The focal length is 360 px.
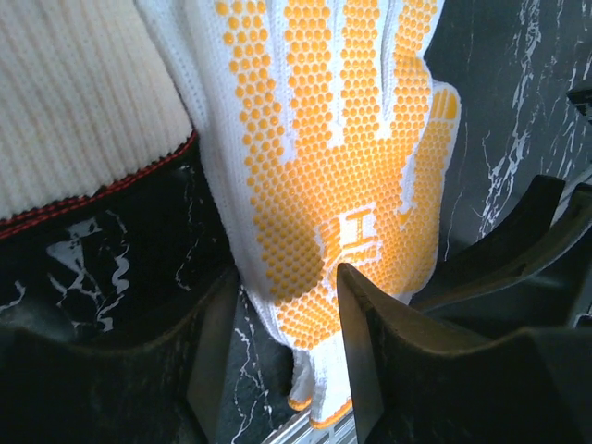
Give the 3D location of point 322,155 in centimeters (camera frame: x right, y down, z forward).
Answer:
(1.3, -2.7, 14.1)

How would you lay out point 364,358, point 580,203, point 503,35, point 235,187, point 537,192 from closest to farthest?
point 364,358, point 235,187, point 580,203, point 537,192, point 503,35

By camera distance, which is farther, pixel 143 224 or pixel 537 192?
pixel 537 192

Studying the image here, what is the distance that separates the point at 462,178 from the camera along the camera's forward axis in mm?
254

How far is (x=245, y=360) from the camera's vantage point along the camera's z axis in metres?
0.176

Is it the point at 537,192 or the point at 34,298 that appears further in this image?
the point at 537,192

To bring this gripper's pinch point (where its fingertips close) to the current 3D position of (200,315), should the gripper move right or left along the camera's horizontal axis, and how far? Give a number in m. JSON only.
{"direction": "left", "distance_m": 0.021}

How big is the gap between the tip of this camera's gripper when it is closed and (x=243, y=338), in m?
0.045

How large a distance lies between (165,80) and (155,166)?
0.94 inches

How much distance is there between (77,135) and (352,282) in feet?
0.286

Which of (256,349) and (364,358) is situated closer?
(364,358)

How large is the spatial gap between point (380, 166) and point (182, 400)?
13.2cm

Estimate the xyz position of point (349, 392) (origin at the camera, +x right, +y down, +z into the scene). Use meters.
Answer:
(0.032, 0.089, 0.191)

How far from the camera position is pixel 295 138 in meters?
0.128

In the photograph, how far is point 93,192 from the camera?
0.095 meters

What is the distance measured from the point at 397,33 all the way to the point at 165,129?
0.105 m

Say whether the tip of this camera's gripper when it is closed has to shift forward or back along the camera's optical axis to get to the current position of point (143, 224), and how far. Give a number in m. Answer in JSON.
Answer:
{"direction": "back", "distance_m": 0.027}

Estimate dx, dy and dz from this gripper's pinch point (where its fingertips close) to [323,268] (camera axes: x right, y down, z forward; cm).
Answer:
(1.6, 0.0, 0.8)

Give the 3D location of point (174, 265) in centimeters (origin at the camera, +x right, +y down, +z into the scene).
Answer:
(-4.3, 1.5, 13.4)

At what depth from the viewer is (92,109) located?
0.289ft

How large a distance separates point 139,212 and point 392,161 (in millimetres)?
115

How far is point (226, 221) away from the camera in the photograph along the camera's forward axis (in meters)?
0.130

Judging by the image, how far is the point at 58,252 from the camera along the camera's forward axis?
0.108 m

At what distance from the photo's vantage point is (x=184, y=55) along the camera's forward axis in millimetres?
102

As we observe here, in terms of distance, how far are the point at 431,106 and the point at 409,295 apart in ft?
0.347

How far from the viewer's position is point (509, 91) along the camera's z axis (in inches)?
10.05

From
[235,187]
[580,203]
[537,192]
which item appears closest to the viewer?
[235,187]
